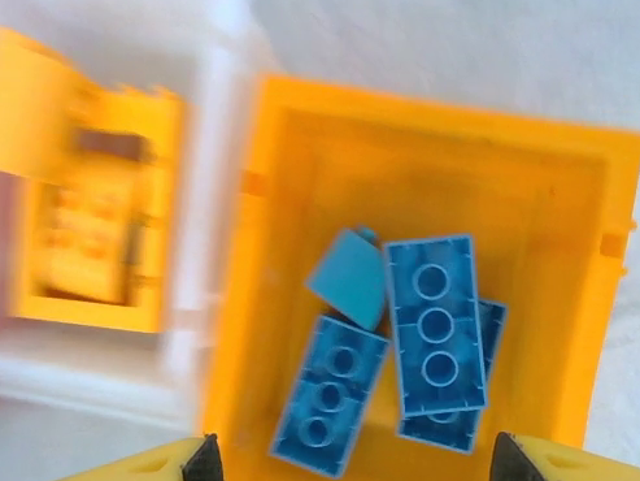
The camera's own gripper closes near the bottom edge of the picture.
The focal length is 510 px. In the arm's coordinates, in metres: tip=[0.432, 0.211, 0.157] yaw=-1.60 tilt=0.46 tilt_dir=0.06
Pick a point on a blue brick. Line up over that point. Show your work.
Blue brick: at (320, 424)
Where the gripper would land: (367, 357)
Gap right in the image ≈ -0.020 m
Gap up in the image ≈ -0.029 m
Image right, in the arm's axes = (cos(yaw), sin(yaw)) = (cos(-1.60), sin(-1.60)) = (-0.029, -1.000)
Image up, in the arm's axes = (-sin(yaw), cos(yaw)) = (1.000, -0.029)
Move = gap right × image right + gap up × image up = -0.020 × (-0.029, -1.000) + (-0.029) × (1.000, -0.029) = (-0.028, 0.021) m
Goal = tip + move = (0.432, 0.211) + (-0.028, 0.021) = (0.404, 0.232) m
Distance to move = √((-0.028)² + 0.021²) = 0.035 m
Lined up already (within 0.02 m)? 0.035 ≥ 0.02, so no
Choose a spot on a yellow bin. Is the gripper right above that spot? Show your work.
Yellow bin: at (541, 190)
Where the gripper would land: (367, 357)
Gap right in the image ≈ 0.066 m
Gap up in the image ≈ 0.064 m
Image right, in the arm's axes = (cos(yaw), sin(yaw)) = (cos(-1.60), sin(-1.60)) = (-0.029, -1.000)
Image up, in the arm's axes = (-sin(yaw), cos(yaw)) = (1.000, -0.029)
Move = gap right × image right + gap up × image up = 0.066 × (-0.029, -1.000) + 0.064 × (1.000, -0.029) = (0.062, -0.068) m
Goal = tip + move = (0.432, 0.211) + (0.062, -0.068) = (0.494, 0.143) m
Distance to move = √(0.062² + (-0.068)²) = 0.092 m
Lined up (within 0.02 m)? 0.092 ≥ 0.02, so no
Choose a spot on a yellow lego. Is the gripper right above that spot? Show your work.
Yellow lego: at (95, 151)
Where the gripper would land: (367, 357)
Gap right in the image ≈ -0.112 m
Gap up in the image ≈ 0.087 m
Image right, in the arm's axes = (cos(yaw), sin(yaw)) = (cos(-1.60), sin(-1.60)) = (-0.029, -1.000)
Image up, in the arm's axes = (-sin(yaw), cos(yaw)) = (1.000, -0.029)
Move = gap right × image right + gap up × image up = -0.112 × (-0.029, -1.000) + 0.087 × (1.000, -0.029) = (0.090, 0.109) m
Goal = tip + move = (0.432, 0.211) + (0.090, 0.109) = (0.522, 0.320) m
Distance to move = √(0.090² + 0.109²) = 0.141 m
Lined up (within 0.02 m)? 0.141 ≥ 0.02, so no
